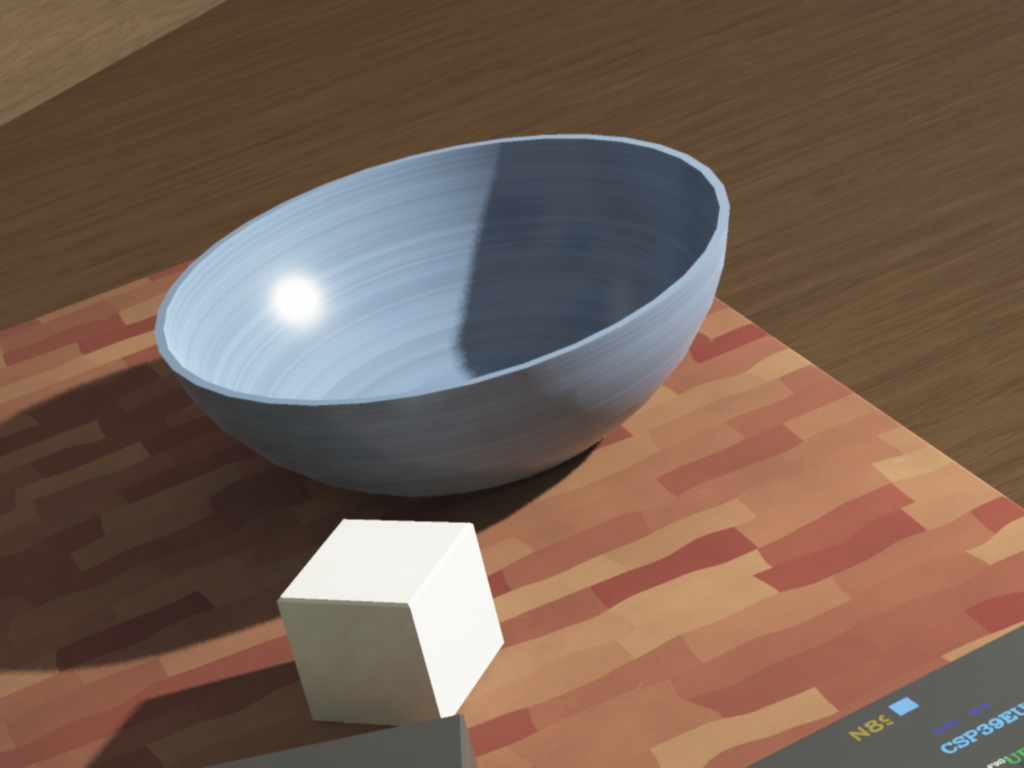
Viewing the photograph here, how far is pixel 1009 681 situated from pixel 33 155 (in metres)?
3.437

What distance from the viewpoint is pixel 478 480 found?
80.1cm

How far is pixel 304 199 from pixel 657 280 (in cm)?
12.5

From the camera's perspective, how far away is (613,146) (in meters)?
0.895

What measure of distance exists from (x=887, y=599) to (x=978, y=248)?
7.643ft

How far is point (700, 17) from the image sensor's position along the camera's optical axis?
3.860m

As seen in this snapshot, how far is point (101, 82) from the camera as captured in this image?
4.190 m

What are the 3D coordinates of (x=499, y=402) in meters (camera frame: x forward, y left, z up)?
(0.766, 0.004, -0.005)

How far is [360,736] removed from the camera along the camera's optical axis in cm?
67.9

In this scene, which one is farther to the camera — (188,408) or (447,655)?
(188,408)

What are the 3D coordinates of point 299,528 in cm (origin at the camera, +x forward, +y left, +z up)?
(83.5, 6.5, -4.5)

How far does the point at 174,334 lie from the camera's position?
2.780 feet

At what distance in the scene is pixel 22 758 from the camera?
2.469ft

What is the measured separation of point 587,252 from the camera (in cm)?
90.5

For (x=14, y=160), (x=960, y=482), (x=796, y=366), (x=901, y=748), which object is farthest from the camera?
(x=14, y=160)

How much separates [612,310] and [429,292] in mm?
67

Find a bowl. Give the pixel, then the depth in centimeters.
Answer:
(452, 311), 91.6 centimeters

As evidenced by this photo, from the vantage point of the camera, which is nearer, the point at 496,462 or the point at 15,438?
the point at 496,462
